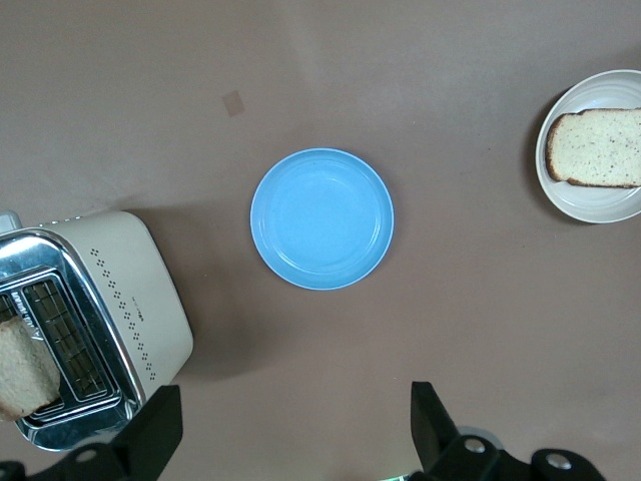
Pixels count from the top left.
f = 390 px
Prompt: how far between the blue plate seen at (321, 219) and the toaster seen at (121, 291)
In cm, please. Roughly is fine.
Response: 27 cm.

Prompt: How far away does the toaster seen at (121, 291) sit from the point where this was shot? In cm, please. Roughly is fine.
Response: 44 cm.

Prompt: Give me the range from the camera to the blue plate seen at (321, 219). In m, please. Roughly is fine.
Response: 0.55 m.

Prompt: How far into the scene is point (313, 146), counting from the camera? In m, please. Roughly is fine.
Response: 0.54 m.

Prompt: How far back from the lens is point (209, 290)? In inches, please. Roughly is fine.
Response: 23 in.

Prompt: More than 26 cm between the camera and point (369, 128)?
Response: Yes.

